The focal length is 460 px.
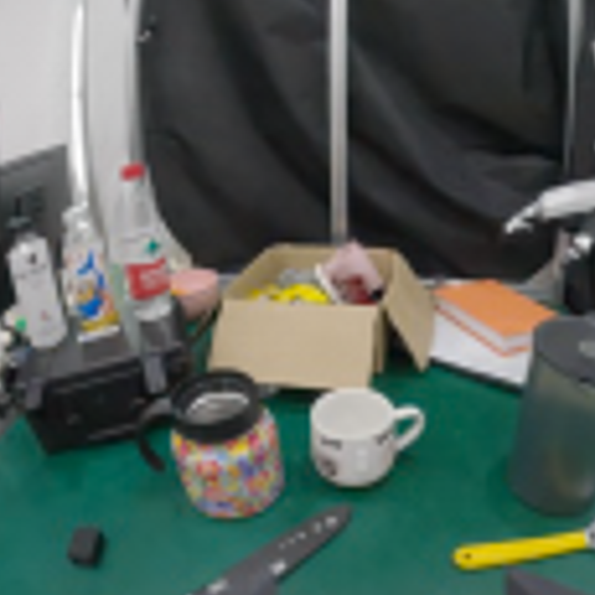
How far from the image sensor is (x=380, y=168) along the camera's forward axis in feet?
2.972

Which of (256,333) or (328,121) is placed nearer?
(256,333)

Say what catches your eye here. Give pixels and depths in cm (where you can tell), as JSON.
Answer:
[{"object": "green table", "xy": [395, 551], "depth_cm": 38.0}, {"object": "white mug", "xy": [359, 437]}, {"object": "yellow wrench", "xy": [540, 545], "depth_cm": 34.1}, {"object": "trash can", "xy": [576, 411], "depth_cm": 32.9}]

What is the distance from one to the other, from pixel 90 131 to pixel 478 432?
67.39 inches

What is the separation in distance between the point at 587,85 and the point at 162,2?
0.924 metres

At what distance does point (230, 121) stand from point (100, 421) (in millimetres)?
705

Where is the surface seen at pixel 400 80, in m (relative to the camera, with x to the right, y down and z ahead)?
(0.196, -0.466, 0.861)

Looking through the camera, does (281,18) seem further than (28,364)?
Yes

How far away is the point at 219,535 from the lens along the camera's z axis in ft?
1.379

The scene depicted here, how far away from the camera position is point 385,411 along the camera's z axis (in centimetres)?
47.2

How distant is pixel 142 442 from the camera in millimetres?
455

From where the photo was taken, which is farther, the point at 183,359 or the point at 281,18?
the point at 281,18

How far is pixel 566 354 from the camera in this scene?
352mm

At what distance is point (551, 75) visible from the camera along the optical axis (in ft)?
2.567

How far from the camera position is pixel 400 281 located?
735mm

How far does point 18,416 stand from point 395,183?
848 mm

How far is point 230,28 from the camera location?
86.0cm

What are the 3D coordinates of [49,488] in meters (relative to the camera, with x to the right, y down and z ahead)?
(-0.342, 0.233, 0.492)
